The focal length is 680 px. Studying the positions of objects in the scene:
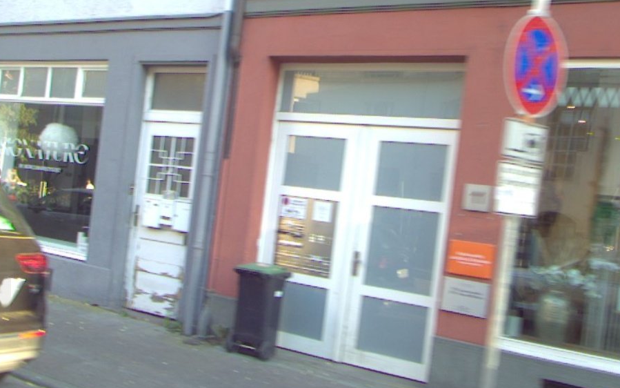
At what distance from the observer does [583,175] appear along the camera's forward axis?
10.3 metres

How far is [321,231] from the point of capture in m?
7.40

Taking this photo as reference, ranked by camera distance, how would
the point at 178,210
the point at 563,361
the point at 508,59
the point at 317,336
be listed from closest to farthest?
the point at 508,59 < the point at 563,361 < the point at 317,336 < the point at 178,210

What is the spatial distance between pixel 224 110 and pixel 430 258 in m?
2.79

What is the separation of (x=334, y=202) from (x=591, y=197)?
483 cm

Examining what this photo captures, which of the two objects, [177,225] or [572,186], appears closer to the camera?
[177,225]

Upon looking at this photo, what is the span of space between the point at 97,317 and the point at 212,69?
3154 millimetres

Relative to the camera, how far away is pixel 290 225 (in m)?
7.60

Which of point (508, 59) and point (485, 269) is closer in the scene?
point (508, 59)

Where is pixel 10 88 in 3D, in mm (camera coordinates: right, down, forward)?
(-4475, -1520, 9963)

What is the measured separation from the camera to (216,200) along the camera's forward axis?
7.67 meters

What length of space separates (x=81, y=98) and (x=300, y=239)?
3721mm

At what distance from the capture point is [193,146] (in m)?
9.11

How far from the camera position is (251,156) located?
7.50m

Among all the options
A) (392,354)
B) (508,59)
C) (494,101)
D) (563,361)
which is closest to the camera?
(508,59)

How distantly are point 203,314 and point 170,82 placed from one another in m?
2.98

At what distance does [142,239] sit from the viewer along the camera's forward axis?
27.7 feet

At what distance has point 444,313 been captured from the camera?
6.39 meters

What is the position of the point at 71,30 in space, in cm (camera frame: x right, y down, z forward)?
(-318, -209, 897)

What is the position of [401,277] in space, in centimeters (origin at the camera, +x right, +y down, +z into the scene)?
(92, 82, 698)

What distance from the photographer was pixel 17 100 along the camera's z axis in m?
9.55

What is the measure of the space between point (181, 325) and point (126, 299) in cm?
113

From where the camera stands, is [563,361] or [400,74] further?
[400,74]
